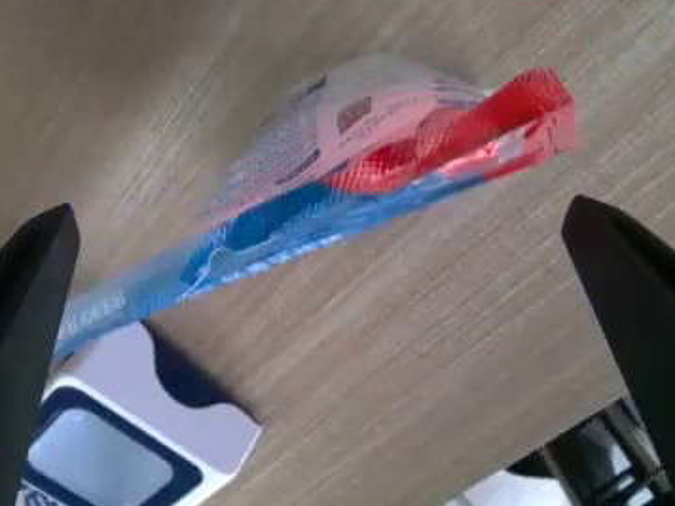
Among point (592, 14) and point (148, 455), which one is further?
point (148, 455)

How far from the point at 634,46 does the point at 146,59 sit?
7.68 inches

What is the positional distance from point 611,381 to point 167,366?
0.22 metres

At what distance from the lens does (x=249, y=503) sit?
1.190ft

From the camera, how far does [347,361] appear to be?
12.29 inches

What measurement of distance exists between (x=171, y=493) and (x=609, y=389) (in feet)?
0.71

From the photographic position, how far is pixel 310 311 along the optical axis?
0.30 m

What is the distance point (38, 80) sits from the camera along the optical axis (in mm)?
278

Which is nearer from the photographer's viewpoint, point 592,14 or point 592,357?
point 592,14

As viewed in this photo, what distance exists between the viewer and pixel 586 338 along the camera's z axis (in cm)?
28.9

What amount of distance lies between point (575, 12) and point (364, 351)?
0.17m

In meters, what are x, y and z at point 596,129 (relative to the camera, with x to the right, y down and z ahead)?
(0.100, -0.048, 0.253)

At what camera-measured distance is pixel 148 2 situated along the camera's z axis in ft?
0.84

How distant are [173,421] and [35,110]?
16.7 cm

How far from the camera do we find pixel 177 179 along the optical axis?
28.8cm

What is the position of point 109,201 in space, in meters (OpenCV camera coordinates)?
(-0.114, -0.025, 0.298)

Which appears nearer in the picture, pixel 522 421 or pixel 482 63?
pixel 482 63

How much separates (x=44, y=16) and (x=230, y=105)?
3.73 inches

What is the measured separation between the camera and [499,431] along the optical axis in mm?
315

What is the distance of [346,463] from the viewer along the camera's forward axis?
337 millimetres

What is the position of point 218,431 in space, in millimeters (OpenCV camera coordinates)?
(-62, 93, 317)
